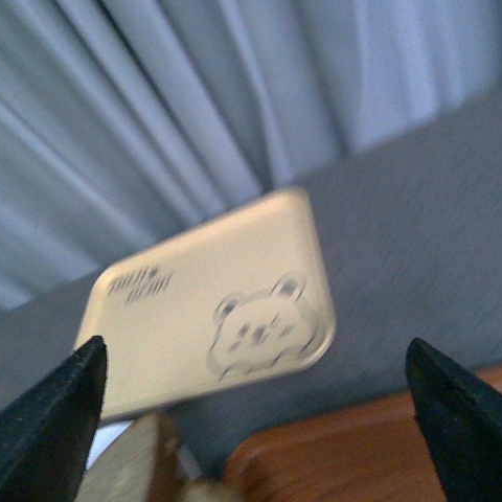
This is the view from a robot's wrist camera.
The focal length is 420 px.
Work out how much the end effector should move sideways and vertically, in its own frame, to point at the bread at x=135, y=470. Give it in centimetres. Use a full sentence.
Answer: It's 6.5 cm left and 18.5 cm down in the gripper's frame.
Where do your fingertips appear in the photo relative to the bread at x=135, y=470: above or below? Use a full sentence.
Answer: The fingertips appear above the bread at x=135, y=470 in the photo.
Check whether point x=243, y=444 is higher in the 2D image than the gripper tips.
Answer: No.
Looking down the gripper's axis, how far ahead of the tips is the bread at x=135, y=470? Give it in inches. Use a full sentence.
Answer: In the gripper's forward direction, the gap from the tips to the bread at x=135, y=470 measures 3.4 in.
